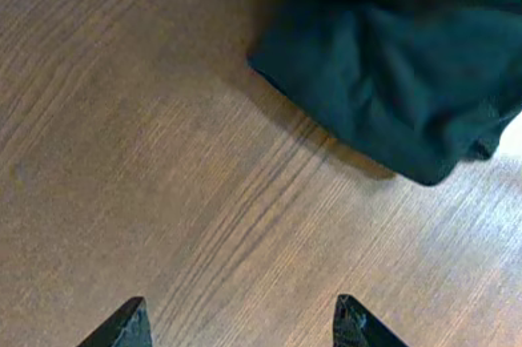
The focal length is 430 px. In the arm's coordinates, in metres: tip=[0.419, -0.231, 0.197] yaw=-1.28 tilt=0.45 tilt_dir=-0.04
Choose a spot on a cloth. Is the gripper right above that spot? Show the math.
Cloth: at (413, 73)
Where the gripper would land: (198, 204)
Gap right in the picture ≈ 0.156 m
Gap up in the picture ≈ 0.094 m
Picture right, in the arm's axes = (cos(yaw), sin(yaw)) = (cos(-1.28), sin(-1.28)) = (0.287, -0.958)
Picture up, in the arm's axes = (-sin(yaw), cos(yaw)) = (0.958, 0.287)
Move = gap right × picture right + gap up × picture up = 0.156 × (0.287, -0.958) + 0.094 × (0.958, 0.287) = (0.135, -0.122) m
Target = tip + move = (0.419, -0.231) + (0.135, -0.122) = (0.554, -0.353) m
Length of the move = √(0.135² + (-0.122)²) = 0.182 m
Lined up (within 0.02 m)? 0.182 ≥ 0.02, so no
